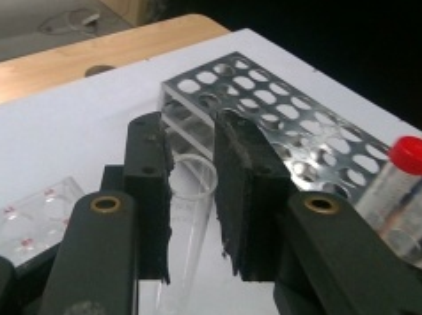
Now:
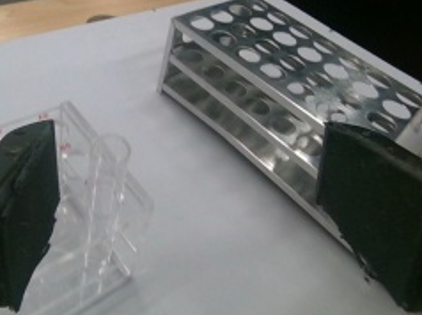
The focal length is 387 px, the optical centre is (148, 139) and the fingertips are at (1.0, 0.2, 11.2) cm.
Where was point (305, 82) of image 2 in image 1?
[283, 141]
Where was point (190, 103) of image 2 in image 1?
[178, 154]
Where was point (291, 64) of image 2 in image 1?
[270, 123]
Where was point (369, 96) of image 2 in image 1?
[341, 151]
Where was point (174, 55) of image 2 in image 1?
[165, 113]
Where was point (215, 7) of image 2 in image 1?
[201, 68]
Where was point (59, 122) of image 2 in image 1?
[63, 197]
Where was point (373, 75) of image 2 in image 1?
[346, 128]
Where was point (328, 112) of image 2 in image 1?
[303, 170]
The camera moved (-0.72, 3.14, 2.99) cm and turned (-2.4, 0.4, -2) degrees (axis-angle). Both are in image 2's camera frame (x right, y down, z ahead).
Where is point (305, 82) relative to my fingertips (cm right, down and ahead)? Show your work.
In image 1: (283, 141)
Lens distortion: small
With the camera's turn undone = (283, 141) rotated by (2.4, -0.4, 2) degrees = (280, 129)
Shift in y = 129 - 82 = 47 px
Pixels from centre = 129 - 139 = -10 px
Depth = (focal length * move down - pixels from centre * move ahead) / shift = (387 * 3.14 - (-10) * 2.99) / 47 = (1215.18 - (-29.9)) / 47 = 1245.08 / 47 = 26.5 cm
Right of the camera = (x - centre x) * depth / focal length = (305 - 148) * 26.5 / 387 = 10.8 cm
Down from the camera = (y - centre y) * depth / focal length = (82 - 139) * 26.5 / 387 = -3.9 cm
Offset = (right, down, depth) - fingertips = (10.8, -3.9, 26.5) - (1.0, 0.2, 11.2) = (9.8, -4.1, 15.3) cm
Would the fingertips close on that exact spot? no
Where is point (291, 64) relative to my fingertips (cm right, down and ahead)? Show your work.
In image 1: (270, 123)
Lens distortion: small
With the camera's turn undone = (270, 123) rotated by (2.4, -0.4, 2) degrees = (268, 111)
Shift in y = 111 - 64 = 47 px
Pixels from centre = 111 - 139 = -28 px
Depth = (focal length * move down - pixels from centre * move ahead) / shift = (387 * 3.14 - (-28) * 2.99) / 47 = (1215.18 - (-83.72)) / 47 = 1298.9 / 47 = 27.6 cm
Right of the camera = (x - centre x) * depth / focal length = (291 - 148) * 27.6 / 387 = 10.2 cm
Down from the camera = (y - centre y) * depth / focal length = (64 - 139) * 27.6 / 387 = -5.3 cm
Offset = (right, down, depth) - fingertips = (10.2, -5.3, 27.6) - (1.0, 0.2, 11.2) = (9.2, -5.5, 16.4) cm
Would the fingertips close on that exact spot? no
